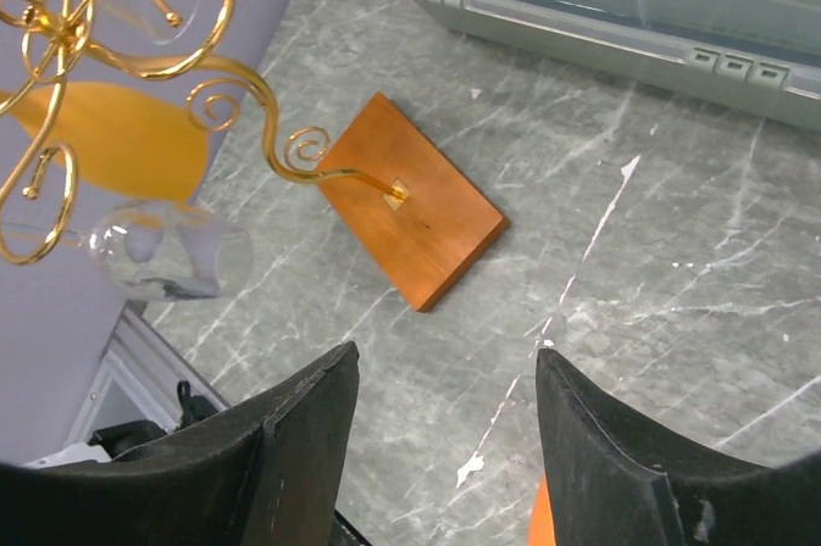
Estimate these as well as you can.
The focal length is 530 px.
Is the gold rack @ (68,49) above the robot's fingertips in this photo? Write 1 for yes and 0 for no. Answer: 1
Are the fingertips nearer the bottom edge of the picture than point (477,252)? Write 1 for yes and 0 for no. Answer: 1
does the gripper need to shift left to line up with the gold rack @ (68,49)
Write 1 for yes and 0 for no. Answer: 1
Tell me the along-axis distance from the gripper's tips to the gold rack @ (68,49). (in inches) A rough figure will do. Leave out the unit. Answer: 7
